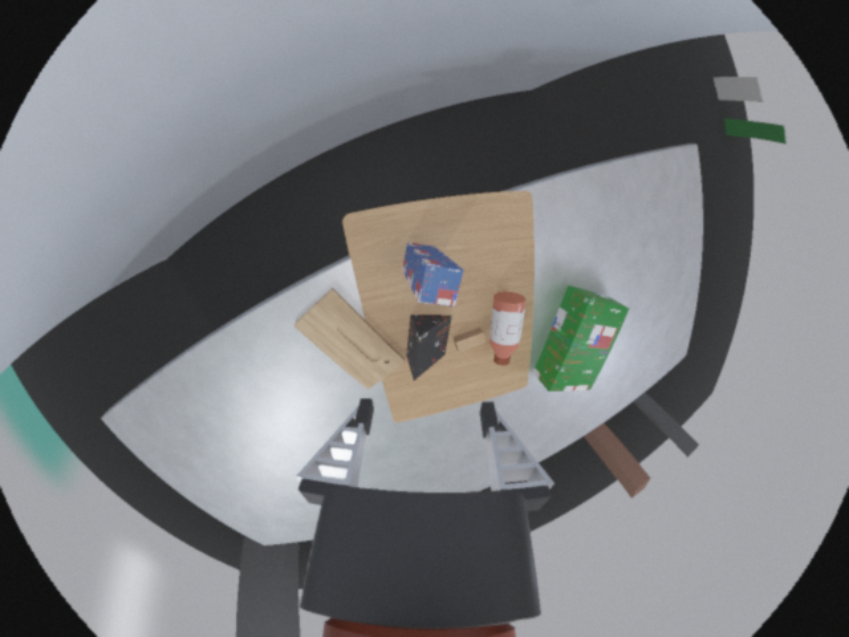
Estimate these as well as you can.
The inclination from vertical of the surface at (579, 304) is 1°.
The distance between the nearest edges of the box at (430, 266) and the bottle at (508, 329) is 10.9 cm.
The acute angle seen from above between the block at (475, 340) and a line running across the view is 16°.
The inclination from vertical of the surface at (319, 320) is 90°.
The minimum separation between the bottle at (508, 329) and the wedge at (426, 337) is 6.7 cm.
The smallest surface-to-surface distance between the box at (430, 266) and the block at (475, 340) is 12.3 cm.
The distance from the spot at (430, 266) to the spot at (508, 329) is 21.3 cm.
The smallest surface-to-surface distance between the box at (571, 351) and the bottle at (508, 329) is 9.2 cm.
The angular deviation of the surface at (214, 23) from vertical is 0°.
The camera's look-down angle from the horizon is 62°.
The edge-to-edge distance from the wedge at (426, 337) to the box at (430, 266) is 6.8 cm.
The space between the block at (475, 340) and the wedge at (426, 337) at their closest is 0.8 cm.
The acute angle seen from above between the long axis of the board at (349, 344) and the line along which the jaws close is 52°.
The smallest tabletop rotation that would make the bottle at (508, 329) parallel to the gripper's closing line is 88°.
